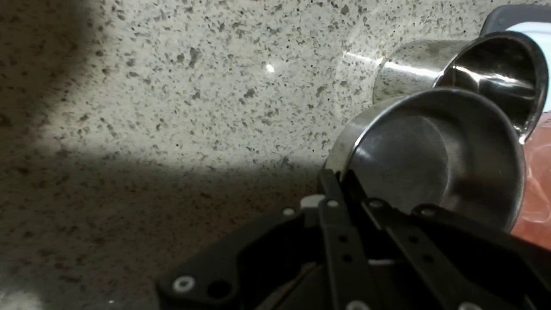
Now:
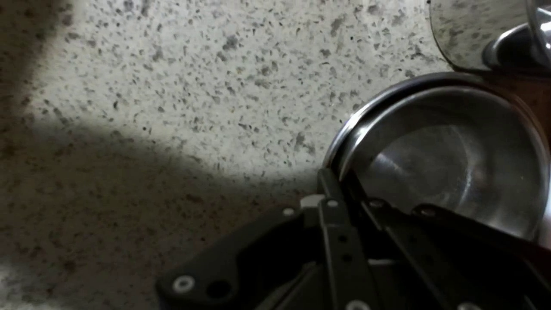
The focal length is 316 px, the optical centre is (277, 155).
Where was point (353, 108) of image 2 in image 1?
[322, 143]
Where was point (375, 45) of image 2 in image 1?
[341, 105]
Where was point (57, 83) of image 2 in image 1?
[113, 107]
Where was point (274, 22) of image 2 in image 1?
[281, 83]
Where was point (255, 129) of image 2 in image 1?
[257, 151]
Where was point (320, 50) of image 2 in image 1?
[307, 104]
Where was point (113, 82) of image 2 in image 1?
[159, 111]
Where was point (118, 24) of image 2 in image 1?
[170, 70]
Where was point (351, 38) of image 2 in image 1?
[328, 99]
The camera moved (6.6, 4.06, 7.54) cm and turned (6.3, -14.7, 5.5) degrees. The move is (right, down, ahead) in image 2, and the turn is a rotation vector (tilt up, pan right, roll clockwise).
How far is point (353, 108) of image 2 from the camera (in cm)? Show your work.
In image 1: (322, 143)
Lens distortion: small
With the camera's turn undone = (322, 143) rotated by (-6.3, 14.7, -5.5) degrees = (410, 170)
Parallax in y = 170 - 108 = 62 px
Pixels from centre = 170 - 155 = 15 px
Depth = (focal length · move down - pixels from centre · move ahead) / parallax = (316 · 4.06 - 15 · 7.54) / 62 = (1282.96 - 113.1) / 62 = 1169.86 / 62 = 18.9 cm
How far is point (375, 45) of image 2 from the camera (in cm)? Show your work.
In image 1: (341, 105)
Lens distortion: small
With the camera's turn undone = (341, 105) rotated by (-6.3, 14.7, -5.5) degrees = (427, 127)
Parallax in y = 127 - 45 = 82 px
Pixels from centre = 127 - 155 = -28 px
Depth = (focal length · move down - pixels from centre · move ahead) / parallax = (316 · 4.06 - (-28) · 7.54) / 82 = (1282.96 - (-211.12)) / 82 = 1494.08 / 82 = 18.2 cm
